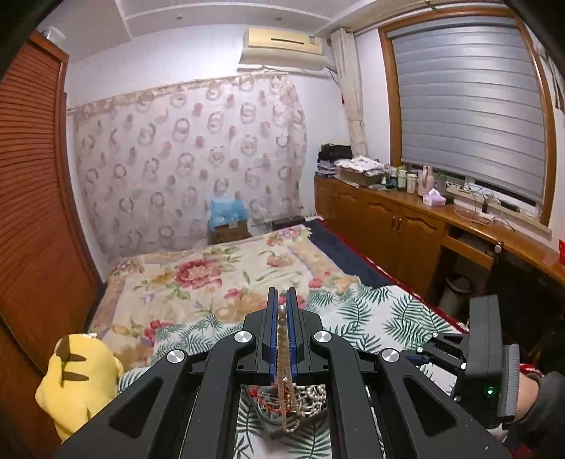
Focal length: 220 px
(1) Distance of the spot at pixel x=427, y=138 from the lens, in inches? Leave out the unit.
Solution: 54.6
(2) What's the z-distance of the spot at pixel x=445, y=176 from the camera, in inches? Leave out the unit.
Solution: 49.4
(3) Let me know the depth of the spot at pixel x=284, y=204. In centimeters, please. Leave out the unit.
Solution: 224.0
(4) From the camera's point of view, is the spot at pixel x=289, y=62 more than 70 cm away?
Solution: Yes
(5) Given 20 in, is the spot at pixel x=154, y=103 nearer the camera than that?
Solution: No
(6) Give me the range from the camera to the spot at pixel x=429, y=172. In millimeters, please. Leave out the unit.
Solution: 1285
